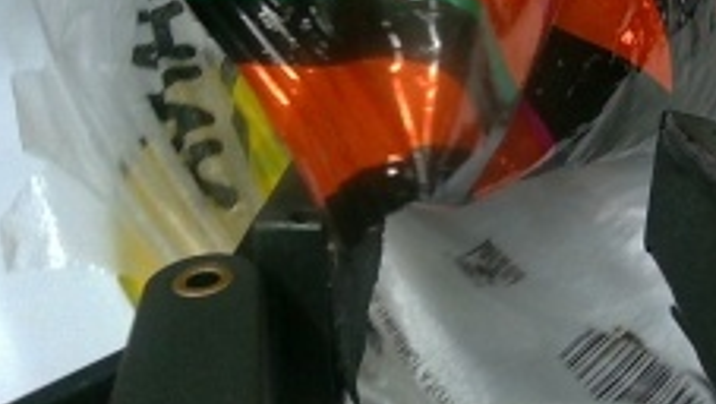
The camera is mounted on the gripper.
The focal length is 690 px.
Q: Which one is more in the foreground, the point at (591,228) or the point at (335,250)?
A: point at (335,250)
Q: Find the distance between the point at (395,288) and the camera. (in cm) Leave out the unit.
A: 18.1
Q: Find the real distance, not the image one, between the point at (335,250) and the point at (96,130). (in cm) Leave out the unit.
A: 13.6
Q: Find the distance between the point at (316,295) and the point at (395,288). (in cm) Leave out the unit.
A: 10.7
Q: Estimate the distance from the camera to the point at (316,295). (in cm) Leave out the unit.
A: 7.5
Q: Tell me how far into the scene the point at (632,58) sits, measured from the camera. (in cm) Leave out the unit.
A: 10.3
